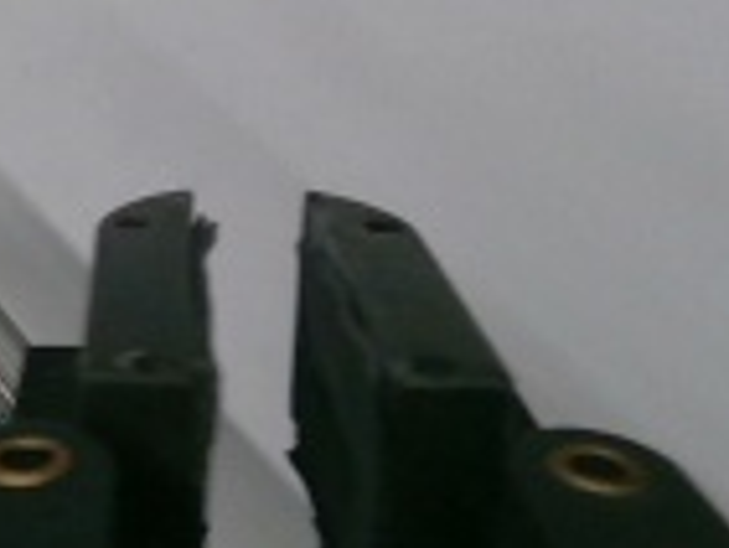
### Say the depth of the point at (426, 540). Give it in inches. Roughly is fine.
3 inches.

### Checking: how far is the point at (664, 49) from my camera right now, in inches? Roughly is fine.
8 inches.

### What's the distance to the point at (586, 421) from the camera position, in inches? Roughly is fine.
7 inches.

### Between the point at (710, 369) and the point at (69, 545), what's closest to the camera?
The point at (69, 545).

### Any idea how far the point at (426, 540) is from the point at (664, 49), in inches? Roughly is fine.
6 inches.

